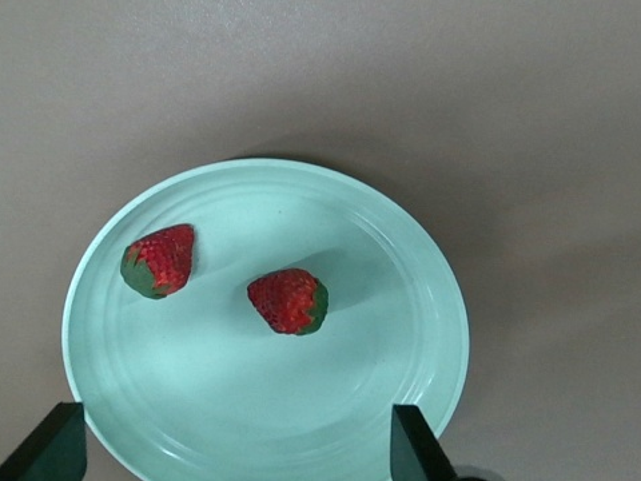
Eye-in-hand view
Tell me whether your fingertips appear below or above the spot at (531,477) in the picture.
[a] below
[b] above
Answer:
[b] above
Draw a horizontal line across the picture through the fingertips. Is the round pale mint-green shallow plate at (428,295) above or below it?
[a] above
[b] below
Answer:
[a] above
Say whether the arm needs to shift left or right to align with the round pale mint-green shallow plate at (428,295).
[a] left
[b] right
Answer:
[b] right
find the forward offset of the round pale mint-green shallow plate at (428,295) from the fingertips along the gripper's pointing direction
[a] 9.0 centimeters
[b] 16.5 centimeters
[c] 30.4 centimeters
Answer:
[a] 9.0 centimeters
